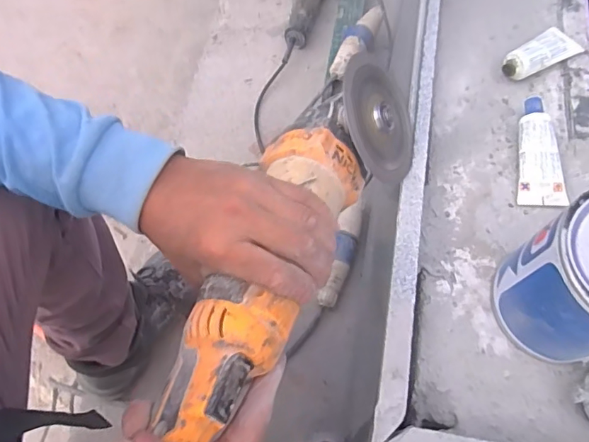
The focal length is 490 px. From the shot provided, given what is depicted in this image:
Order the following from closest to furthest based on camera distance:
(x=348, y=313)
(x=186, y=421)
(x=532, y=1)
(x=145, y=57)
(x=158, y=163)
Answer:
(x=186, y=421) < (x=158, y=163) < (x=532, y=1) < (x=348, y=313) < (x=145, y=57)

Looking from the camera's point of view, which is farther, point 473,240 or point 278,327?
point 473,240

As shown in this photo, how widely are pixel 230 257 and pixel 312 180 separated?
0.303 ft

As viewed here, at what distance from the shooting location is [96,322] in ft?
2.01

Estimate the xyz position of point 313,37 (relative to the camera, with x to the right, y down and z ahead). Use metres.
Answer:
(0.042, -0.404, 1.077)

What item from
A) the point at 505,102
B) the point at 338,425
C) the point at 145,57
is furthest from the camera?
the point at 145,57

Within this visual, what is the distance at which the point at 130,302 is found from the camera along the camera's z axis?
0.65 metres

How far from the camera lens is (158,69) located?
1897 mm

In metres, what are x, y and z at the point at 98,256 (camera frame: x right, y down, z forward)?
(-0.208, 0.038, 0.535)

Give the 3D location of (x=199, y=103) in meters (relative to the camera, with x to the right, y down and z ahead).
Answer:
(-0.194, -0.241, 1.017)

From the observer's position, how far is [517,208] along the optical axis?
0.45 metres

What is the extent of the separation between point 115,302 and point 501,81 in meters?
0.51

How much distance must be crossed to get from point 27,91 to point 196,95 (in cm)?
73.3

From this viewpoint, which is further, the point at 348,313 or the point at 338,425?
the point at 348,313

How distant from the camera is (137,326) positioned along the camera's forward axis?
2.182 feet

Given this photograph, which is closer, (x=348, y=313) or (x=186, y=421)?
(x=186, y=421)

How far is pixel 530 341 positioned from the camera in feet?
1.21

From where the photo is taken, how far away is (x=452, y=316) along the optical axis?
1.333 ft

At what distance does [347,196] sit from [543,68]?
0.30 metres

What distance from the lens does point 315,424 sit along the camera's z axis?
2.449 ft

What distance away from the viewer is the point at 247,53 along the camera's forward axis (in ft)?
3.51

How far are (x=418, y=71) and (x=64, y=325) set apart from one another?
48.9 cm

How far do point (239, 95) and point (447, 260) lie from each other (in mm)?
704
